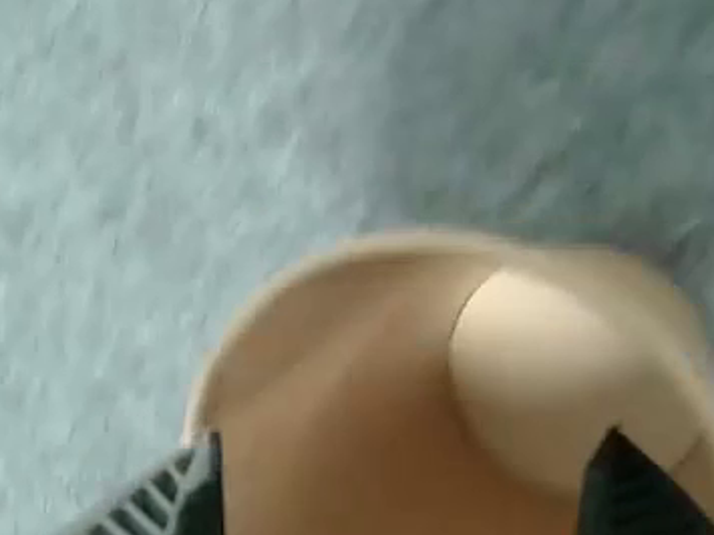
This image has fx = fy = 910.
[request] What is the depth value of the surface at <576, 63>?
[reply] 18.8 cm
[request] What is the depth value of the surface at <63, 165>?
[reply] 23.9 cm
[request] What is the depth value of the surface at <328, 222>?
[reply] 21.1 cm
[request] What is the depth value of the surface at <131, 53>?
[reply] 23.1 cm
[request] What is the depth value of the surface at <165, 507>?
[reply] 10.9 cm
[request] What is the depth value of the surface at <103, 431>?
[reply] 23.7 cm
